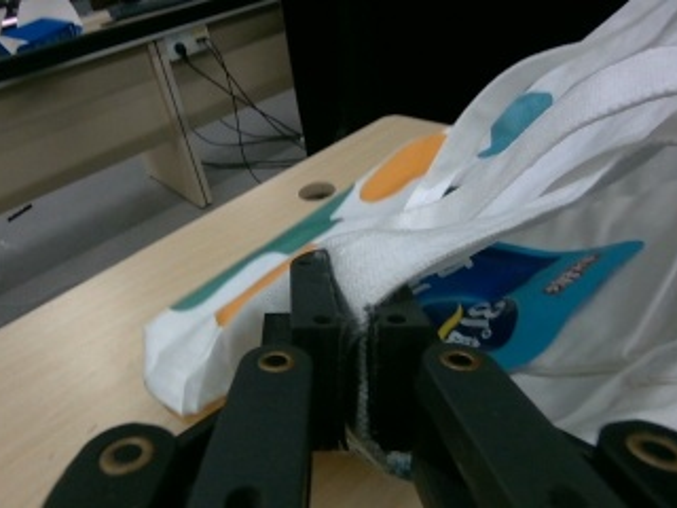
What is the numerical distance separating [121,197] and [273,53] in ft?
3.194

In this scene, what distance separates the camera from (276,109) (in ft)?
7.565

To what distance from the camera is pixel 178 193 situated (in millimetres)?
2084

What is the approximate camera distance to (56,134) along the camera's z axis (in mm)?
1434

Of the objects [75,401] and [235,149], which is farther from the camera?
[235,149]

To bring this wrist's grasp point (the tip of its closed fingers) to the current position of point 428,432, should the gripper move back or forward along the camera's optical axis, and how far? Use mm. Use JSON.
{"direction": "back", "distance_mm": 42}

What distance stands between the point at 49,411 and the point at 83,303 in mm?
140

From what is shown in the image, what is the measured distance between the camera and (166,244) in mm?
554

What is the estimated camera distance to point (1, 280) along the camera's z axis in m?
1.653

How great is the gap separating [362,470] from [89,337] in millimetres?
298

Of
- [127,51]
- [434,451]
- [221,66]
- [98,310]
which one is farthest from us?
[221,66]

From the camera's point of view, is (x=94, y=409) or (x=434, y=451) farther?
(x=94, y=409)

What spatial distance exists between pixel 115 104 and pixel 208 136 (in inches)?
35.15

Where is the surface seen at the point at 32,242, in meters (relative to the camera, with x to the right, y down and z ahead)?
(-1.306, -0.050, 1.856)

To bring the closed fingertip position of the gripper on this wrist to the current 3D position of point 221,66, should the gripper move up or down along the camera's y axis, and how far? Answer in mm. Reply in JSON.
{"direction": "up", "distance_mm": 737}

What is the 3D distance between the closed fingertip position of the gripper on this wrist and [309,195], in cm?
51.0

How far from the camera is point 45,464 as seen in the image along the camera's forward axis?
1.076 ft

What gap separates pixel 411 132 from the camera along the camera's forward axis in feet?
2.443

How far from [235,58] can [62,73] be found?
0.654 m

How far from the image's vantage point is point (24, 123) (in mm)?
1356

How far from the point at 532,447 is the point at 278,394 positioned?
32mm

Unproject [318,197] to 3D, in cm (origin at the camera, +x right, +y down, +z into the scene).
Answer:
(-2.8, -7.4, 60.9)

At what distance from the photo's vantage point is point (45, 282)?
162.2 centimetres

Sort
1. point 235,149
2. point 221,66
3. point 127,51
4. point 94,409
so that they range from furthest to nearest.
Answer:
point 235,149 > point 221,66 > point 127,51 > point 94,409

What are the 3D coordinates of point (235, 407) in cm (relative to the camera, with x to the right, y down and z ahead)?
(-1.4, 2.1, 6.1)

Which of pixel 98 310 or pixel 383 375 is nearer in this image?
pixel 383 375

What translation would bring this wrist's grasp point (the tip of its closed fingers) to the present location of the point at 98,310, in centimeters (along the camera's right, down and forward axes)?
(-25.5, 5.2, 35.2)
